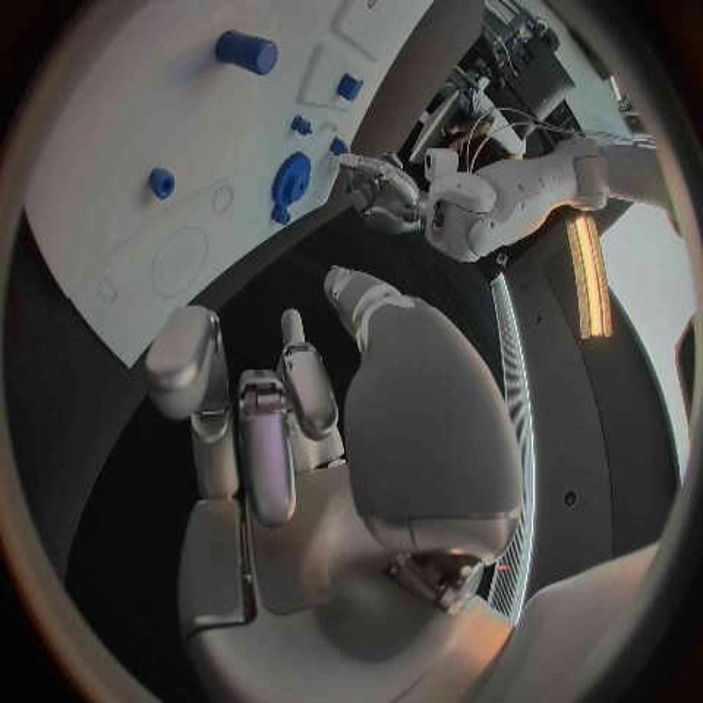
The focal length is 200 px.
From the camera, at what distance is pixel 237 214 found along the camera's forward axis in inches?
7.02

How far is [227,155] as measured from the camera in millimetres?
117

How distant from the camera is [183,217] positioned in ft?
0.382

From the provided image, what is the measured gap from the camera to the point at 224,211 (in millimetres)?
158

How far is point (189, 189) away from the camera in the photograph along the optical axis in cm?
10.5

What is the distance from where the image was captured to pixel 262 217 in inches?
8.76

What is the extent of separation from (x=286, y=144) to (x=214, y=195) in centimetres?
9.2

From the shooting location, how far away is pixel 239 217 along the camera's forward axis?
183 mm

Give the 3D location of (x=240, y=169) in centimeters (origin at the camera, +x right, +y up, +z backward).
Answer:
(-9.6, 13.5, -13.9)

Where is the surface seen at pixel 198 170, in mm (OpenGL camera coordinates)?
(-110, 109, -101)

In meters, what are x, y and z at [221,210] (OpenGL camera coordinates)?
(-0.119, 0.110, -0.153)

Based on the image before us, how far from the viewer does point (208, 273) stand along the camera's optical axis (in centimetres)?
19.2

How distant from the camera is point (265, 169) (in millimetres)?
167
